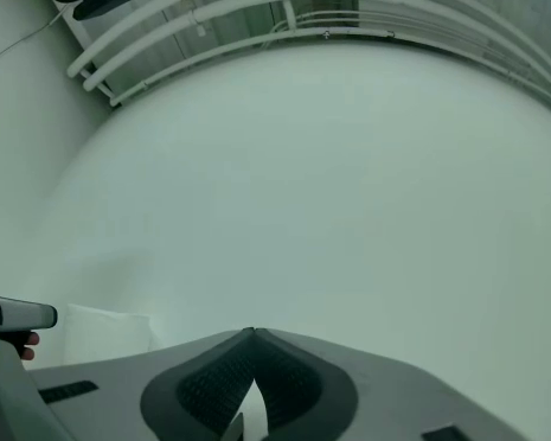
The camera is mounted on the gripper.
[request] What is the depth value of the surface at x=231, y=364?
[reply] ~6.9 cm
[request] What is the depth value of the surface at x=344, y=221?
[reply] ~20.0 cm
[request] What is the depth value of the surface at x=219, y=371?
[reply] ~6.1 cm
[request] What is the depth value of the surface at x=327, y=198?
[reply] ~21.9 cm
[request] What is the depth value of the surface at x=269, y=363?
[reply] ~7.7 cm
